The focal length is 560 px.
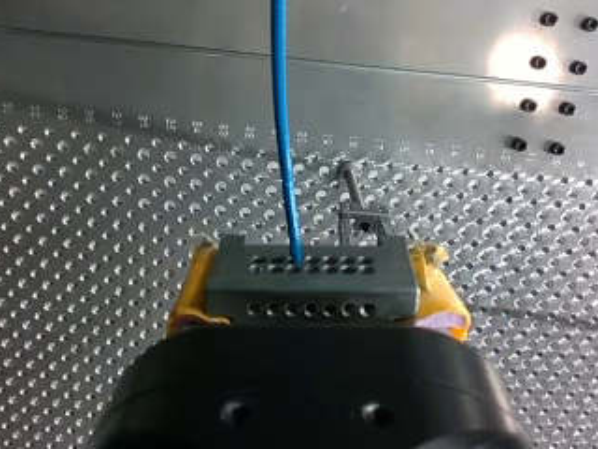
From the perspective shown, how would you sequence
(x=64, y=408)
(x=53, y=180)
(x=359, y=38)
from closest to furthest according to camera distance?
1. (x=359, y=38)
2. (x=53, y=180)
3. (x=64, y=408)

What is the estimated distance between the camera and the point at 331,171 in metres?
0.463

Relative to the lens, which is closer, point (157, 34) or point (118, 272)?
point (157, 34)

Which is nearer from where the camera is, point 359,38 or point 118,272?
point 359,38

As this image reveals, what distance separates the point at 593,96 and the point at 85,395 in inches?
20.43

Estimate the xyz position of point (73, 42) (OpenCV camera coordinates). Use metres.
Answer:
(-0.169, -0.136, 0.432)

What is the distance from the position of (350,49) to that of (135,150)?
0.617 feet

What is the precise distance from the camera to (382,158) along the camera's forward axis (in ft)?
1.501

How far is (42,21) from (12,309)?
0.251m

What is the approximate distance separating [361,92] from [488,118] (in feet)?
0.337

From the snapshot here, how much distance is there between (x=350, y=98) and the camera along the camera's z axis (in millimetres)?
441

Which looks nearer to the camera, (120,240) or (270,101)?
(270,101)

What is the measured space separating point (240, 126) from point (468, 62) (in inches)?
7.18

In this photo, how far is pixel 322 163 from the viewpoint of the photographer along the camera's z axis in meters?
0.461

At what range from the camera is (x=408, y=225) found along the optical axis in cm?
47.7

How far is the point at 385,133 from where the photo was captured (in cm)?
45.0

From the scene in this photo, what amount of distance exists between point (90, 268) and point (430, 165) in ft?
1.000

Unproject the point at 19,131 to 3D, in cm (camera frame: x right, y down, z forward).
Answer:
(-22.2, -7.3, 45.7)

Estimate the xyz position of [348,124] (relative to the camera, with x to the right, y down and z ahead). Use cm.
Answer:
(3.9, -8.0, 44.9)

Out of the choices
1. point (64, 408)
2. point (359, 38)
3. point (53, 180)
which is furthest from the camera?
point (64, 408)

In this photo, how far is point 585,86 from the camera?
1.418ft

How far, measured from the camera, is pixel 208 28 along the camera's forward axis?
1.398 feet

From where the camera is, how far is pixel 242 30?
0.426 metres
